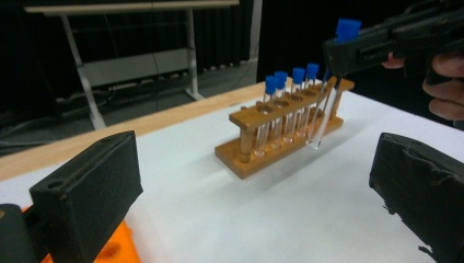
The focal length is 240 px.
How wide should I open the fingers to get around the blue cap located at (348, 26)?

15 mm

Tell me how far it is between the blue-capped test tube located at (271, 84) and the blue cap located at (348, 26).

124 mm

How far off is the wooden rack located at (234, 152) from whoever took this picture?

347 mm

